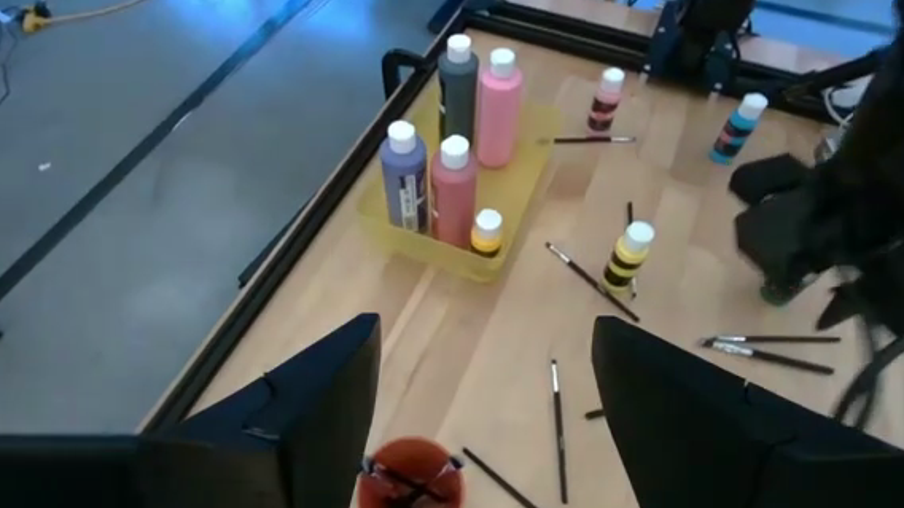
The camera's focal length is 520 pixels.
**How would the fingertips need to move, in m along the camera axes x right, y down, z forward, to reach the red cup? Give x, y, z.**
-0.030, 0.149, 0.303

